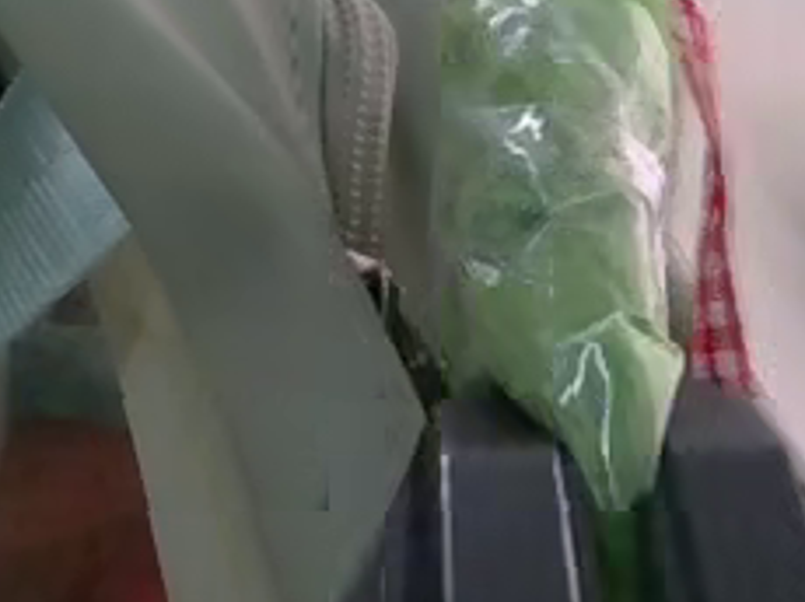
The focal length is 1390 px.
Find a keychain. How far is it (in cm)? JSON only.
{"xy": [554, 257], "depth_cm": 8.4}
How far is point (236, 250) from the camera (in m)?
0.118
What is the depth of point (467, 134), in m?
0.096
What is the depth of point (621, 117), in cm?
9.5
